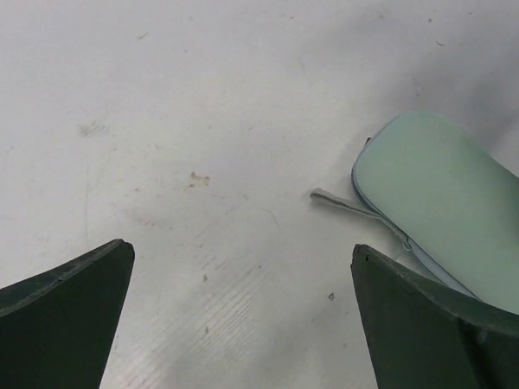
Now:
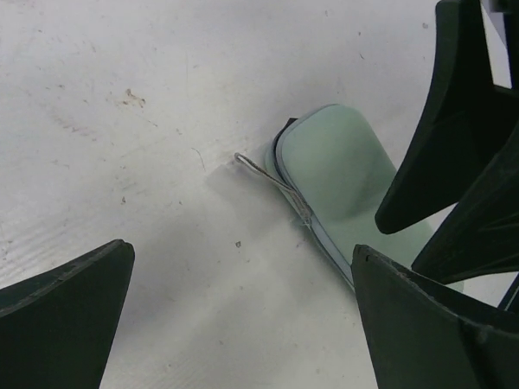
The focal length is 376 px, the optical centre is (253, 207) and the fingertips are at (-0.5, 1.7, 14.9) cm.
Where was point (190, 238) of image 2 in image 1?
[277, 301]
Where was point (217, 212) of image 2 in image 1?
[301, 267]
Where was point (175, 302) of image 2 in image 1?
[271, 371]
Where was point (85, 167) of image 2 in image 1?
[166, 255]
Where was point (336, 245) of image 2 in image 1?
[444, 268]
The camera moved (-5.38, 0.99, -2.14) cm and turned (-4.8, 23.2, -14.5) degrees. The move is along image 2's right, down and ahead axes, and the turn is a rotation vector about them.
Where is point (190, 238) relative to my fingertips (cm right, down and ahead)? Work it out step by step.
In image 1: (277, 301)
Lens distortion: small
Without the rotation = (277, 301) rotated by (4.8, -23.2, 14.5) degrees = (100, 257)
Shift in x = 100 - 190 = -90 px
Pixels from centre = 100 - 253 = -153 px
Depth = (focal length · move right - pixels from centre · move ahead) / shift = (376 · (-5.38) - (-153) · (-2.14)) / (-90) = (-2022.88 - 327.42) / (-90) = -2350.3 / (-90) = 26.1 cm
Right of the camera = (x - centre x) · depth / focal length = (190 - 253) · 26.1 / 376 = -4.4 cm
Down from the camera = (y - centre y) · depth / focal length = (238 - 207) · 26.1 / 376 = 2.2 cm
Offset = (right, down, depth) - fingertips = (-4.4, 2.2, 26.1) - (-0.5, 1.7, 14.9) = (-3.9, 0.5, 11.2) cm
Would closing now pinch that exact spot? no
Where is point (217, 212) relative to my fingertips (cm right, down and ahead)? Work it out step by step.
In image 1: (301, 267)
Lens distortion: small
Without the rotation = (301, 267) rotated by (4.8, -23.2, 14.5) degrees = (134, 227)
Shift in x = 134 - 217 = -83 px
Pixels from centre = 134 - 253 = -119 px
Depth = (focal length · move right - pixels from centre · move ahead) / shift = (376 · (-5.38) - (-119) · (-2.14)) / (-83) = (-2022.88 - 254.66) / (-83) = -2277.54 / (-83) = 27.4 cm
Right of the camera = (x - centre x) · depth / focal length = (217 - 253) · 27.4 / 376 = -2.6 cm
Down from the camera = (y - centre y) · depth / focal length = (212 - 207) · 27.4 / 376 = 0.4 cm
Offset = (right, down, depth) - fingertips = (-2.6, 0.4, 27.4) - (-0.5, 1.7, 14.9) = (-2.1, -1.3, 12.5) cm
Would closing now pinch that exact spot? no
